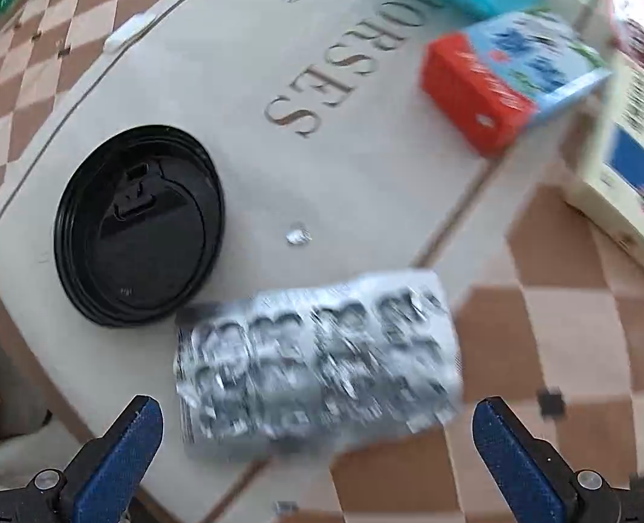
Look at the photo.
From the camera's viewpoint, the farther of point column 187, row 232 and point column 357, row 405 is point column 187, row 232.
Point column 259, row 396 has a depth from the camera of 13.8 centimeters.
Of point column 637, row 265 and point column 216, row 28, the more distant from the viewpoint is point column 216, row 28.
From the lens, point column 383, row 137 is about 15.6 centimeters away.
Point column 345, row 520 has a depth from the camera of 12.7 centimeters.
